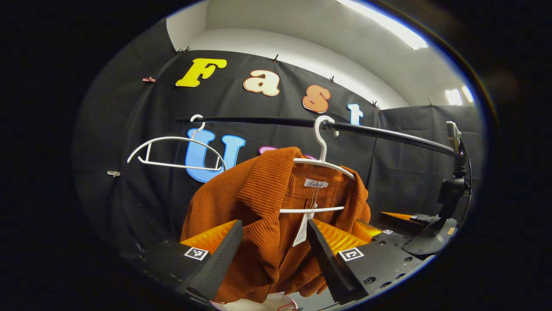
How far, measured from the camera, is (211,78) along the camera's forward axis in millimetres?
687

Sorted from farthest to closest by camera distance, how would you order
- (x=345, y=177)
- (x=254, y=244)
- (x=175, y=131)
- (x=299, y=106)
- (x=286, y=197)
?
1. (x=299, y=106)
2. (x=175, y=131)
3. (x=345, y=177)
4. (x=286, y=197)
5. (x=254, y=244)

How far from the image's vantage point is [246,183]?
0.539 feet

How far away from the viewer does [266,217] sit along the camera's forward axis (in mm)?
148

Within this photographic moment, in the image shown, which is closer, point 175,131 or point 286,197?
point 286,197

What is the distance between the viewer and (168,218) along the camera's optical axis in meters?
0.556

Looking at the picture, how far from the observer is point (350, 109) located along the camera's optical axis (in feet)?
2.961

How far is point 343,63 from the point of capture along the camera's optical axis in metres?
1.348

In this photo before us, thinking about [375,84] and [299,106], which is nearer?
[299,106]

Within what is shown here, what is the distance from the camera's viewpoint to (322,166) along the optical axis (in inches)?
9.00

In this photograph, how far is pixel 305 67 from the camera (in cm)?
96.7

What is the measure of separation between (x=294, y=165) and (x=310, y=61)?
165.8cm

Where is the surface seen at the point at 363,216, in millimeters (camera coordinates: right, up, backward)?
(192, -147, -229)

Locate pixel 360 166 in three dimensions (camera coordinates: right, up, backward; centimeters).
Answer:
(59.3, -7.8, -82.9)

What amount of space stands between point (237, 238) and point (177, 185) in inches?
27.42

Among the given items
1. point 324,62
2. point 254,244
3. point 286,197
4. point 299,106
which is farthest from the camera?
point 324,62

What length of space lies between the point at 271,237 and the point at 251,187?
7.7cm

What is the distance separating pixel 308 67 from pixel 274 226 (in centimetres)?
137.6

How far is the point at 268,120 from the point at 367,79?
2085 millimetres

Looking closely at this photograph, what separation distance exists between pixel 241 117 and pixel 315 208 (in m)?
0.268

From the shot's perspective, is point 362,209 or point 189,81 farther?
point 189,81

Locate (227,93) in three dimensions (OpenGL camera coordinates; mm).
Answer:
(-289, 425, -709)

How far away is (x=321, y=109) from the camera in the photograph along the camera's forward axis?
834mm
